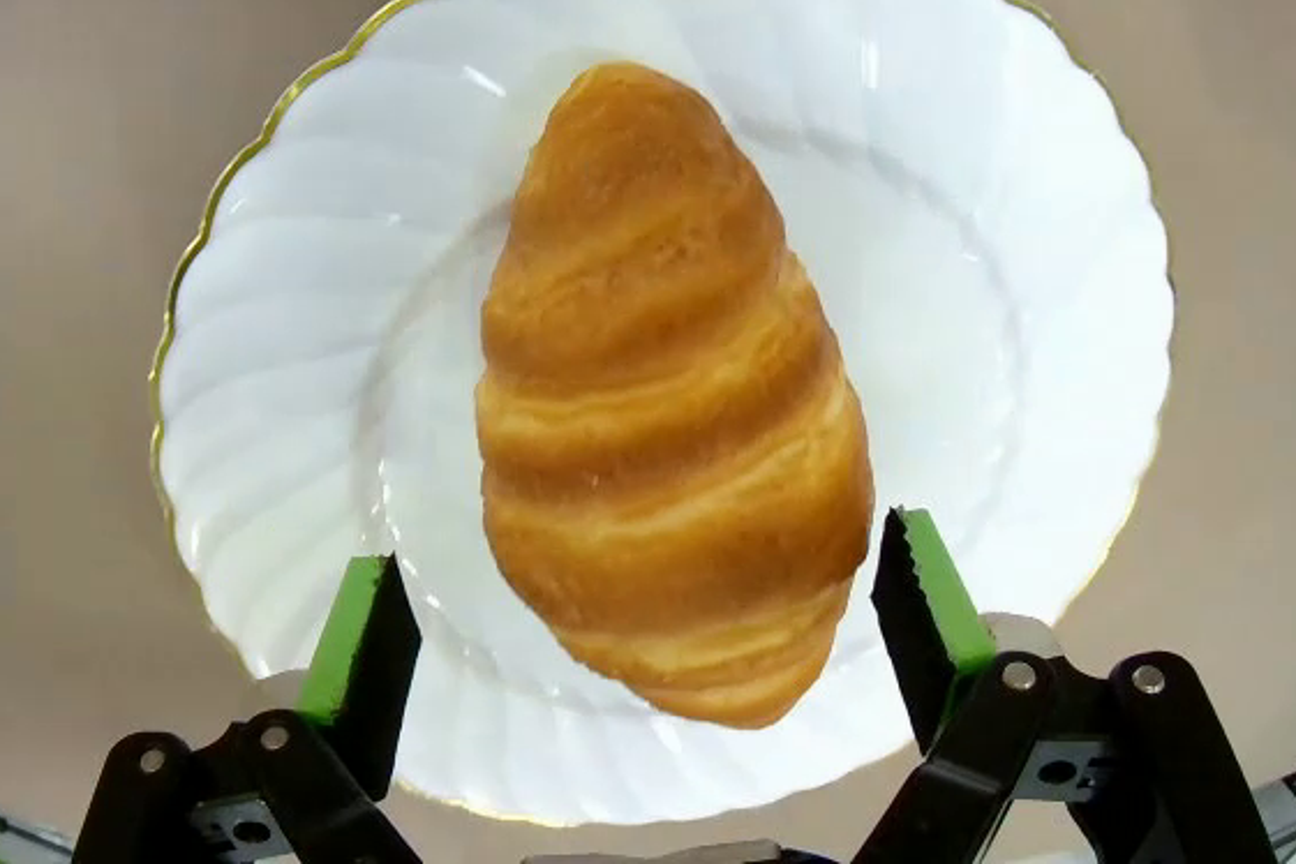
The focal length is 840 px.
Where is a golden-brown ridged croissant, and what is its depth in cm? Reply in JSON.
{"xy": [664, 391], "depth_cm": 12.1}
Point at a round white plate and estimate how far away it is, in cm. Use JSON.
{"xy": [271, 331], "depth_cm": 14.2}
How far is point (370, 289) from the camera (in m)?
0.143
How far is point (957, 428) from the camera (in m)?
0.171
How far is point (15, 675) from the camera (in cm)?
19.1
